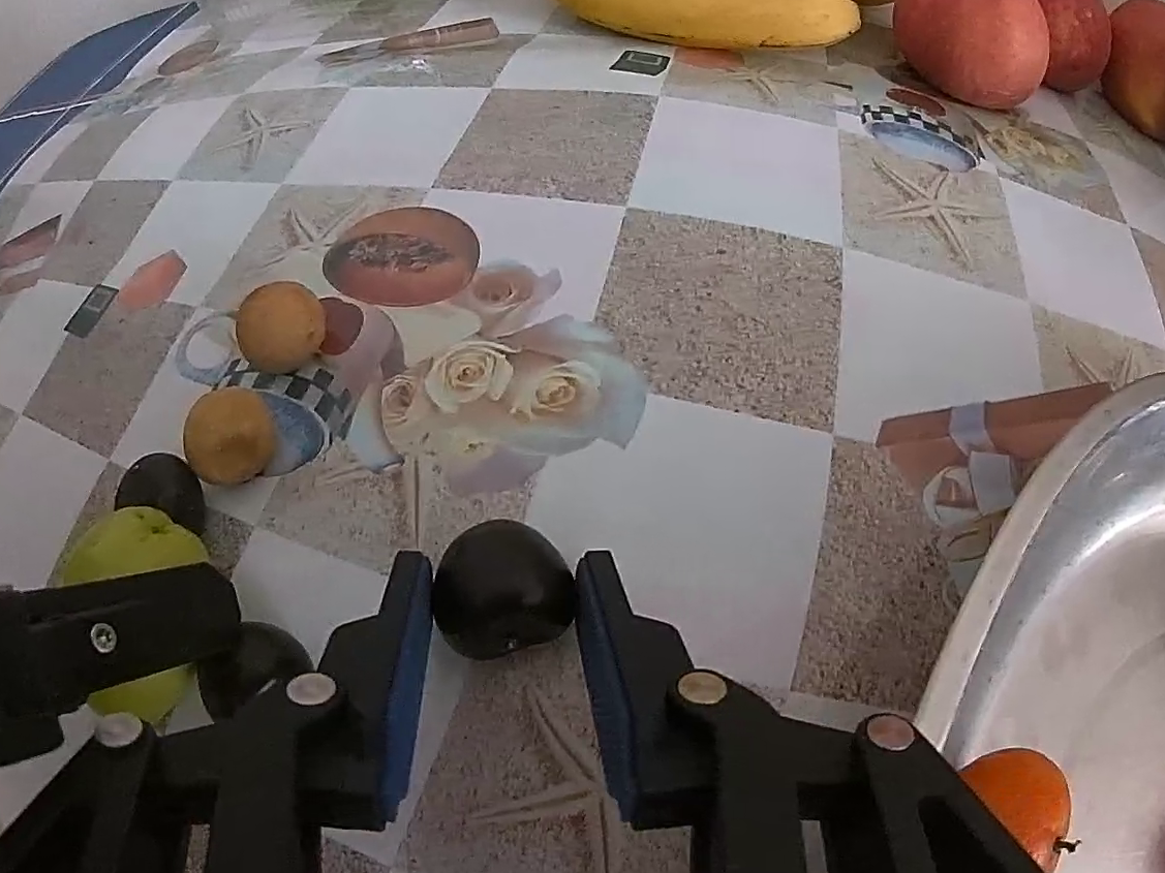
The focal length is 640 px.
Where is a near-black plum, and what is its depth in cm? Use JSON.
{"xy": [502, 592], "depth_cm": 11.1}
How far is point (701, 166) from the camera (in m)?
0.186
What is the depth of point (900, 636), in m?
0.109
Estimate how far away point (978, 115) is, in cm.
18.5
